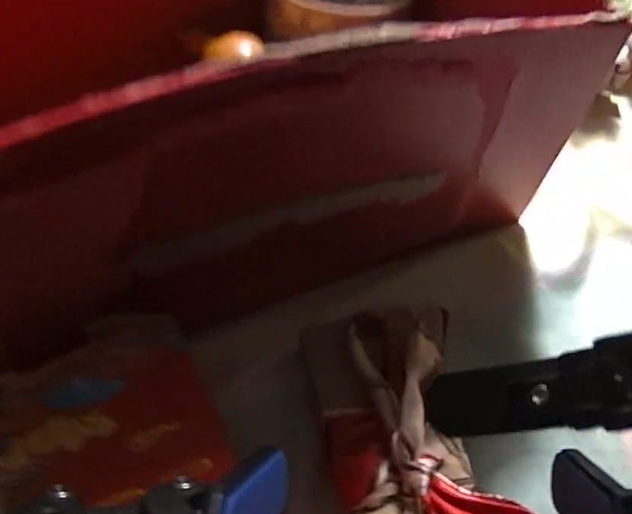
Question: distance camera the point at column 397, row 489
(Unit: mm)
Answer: 168 millimetres

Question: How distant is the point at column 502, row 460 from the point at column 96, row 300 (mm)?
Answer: 166 millimetres

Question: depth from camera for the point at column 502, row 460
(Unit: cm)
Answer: 21.0 centimetres

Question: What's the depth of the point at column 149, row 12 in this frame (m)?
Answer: 0.299 metres

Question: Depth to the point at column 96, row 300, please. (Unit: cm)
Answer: 18.3 centimetres

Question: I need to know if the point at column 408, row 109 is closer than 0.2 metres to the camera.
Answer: yes

